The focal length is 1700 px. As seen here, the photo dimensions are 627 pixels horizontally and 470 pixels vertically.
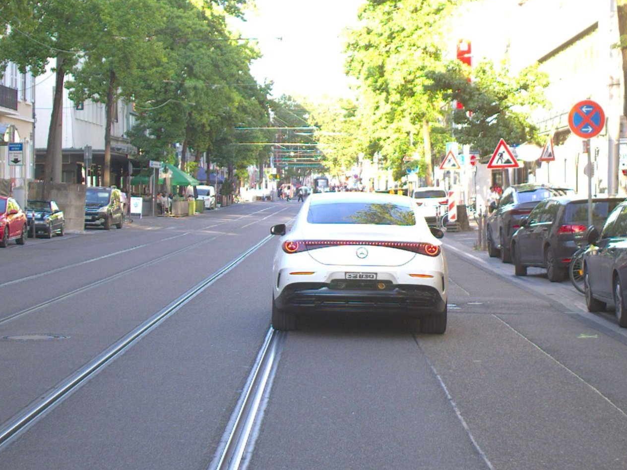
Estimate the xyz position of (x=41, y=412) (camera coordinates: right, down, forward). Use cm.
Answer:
(-185, 120, 1159)

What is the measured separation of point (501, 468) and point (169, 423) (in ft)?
8.56

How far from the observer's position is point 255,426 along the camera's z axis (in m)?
11.2

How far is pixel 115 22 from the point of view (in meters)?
59.7

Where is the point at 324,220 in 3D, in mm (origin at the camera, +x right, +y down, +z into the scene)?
(115, -143, 17148)

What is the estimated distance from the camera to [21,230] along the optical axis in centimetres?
4825

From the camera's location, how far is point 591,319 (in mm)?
20613

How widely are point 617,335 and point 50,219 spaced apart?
131 feet

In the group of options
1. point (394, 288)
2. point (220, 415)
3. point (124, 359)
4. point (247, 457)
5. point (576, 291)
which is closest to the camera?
point (247, 457)

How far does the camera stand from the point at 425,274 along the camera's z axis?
16515 mm

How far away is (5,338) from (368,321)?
3667 mm

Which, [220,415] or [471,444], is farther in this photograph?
[220,415]

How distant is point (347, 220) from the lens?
17166 mm

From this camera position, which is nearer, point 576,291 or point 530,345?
point 530,345

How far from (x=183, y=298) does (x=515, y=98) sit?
23043mm

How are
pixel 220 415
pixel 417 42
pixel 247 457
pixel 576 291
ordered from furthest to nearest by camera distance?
pixel 417 42, pixel 576 291, pixel 220 415, pixel 247 457

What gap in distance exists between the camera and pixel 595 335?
1825 cm

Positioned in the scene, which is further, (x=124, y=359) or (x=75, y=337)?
(x=75, y=337)

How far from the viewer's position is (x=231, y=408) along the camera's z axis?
11.7 metres

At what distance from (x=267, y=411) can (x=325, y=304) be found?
474 cm

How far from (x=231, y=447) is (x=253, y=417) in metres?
1.41

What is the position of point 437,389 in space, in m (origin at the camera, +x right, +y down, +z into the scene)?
(0.95, 1.18, 13.07)

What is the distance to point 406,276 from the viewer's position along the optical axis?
54.1 feet
